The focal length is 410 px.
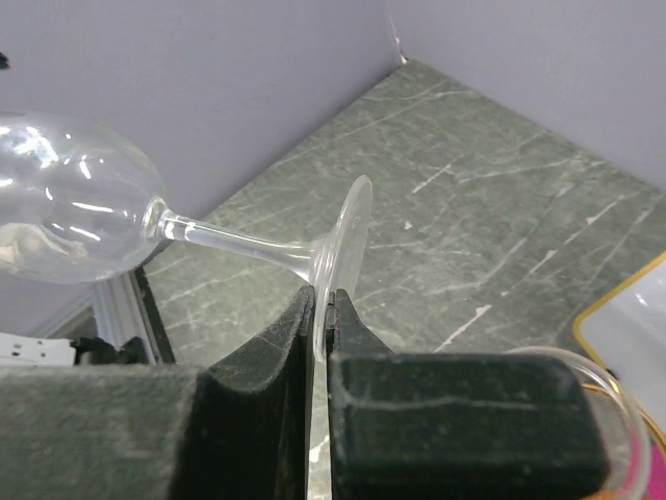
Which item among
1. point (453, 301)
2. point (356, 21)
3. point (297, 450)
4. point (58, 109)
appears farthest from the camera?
point (356, 21)

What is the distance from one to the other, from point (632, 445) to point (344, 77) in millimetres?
759

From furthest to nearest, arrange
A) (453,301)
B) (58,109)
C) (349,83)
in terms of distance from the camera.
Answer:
(349,83) → (58,109) → (453,301)

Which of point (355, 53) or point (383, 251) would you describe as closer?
point (383, 251)

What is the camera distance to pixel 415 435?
0.031m

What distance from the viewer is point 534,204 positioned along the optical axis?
58.7 cm

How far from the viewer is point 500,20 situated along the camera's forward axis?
0.579 m

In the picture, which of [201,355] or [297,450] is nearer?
[297,450]

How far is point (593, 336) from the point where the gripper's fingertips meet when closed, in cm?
41.5

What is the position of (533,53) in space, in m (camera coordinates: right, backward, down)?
(0.269, -0.567, -0.270)

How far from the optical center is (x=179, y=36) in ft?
2.099

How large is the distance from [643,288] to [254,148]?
0.687 metres

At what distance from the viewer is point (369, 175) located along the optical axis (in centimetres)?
72.7

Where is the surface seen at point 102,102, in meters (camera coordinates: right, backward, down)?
(-0.376, -0.638, -0.227)

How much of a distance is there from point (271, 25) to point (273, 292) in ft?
1.504

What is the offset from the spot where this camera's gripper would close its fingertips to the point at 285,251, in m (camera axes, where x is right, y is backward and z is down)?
(-0.019, -0.012, -0.015)

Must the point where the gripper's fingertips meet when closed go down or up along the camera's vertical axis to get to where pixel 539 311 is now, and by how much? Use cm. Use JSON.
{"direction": "down", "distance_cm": 6.5}

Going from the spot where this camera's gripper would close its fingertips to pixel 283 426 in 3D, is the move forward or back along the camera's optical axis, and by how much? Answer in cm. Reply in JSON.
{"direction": "back", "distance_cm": 9.7}

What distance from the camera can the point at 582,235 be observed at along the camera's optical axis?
0.541m

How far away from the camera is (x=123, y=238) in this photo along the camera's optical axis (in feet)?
0.511

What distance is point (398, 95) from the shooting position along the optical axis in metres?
0.809

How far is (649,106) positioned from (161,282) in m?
0.799

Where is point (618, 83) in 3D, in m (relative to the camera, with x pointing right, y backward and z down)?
(0.333, -0.485, -0.196)

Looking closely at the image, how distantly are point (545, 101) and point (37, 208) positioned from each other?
0.654m

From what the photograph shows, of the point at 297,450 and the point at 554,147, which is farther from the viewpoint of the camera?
the point at 554,147

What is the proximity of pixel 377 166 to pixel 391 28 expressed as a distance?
1.058 ft

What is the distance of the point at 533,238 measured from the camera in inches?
22.17
